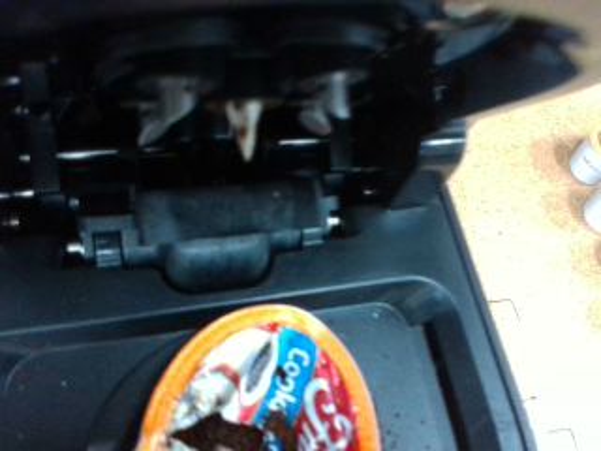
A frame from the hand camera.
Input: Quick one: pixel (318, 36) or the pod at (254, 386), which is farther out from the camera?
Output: the pod at (254, 386)
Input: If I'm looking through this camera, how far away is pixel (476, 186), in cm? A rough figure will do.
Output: roughly 49 centimetres
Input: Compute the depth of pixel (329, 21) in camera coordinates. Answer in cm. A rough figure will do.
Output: roughly 6 centimetres
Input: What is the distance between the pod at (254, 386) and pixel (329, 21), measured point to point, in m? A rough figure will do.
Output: roughly 0.07 metres
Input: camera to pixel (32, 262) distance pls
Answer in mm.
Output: roughly 115 millimetres
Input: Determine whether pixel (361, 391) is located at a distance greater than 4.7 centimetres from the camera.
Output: yes
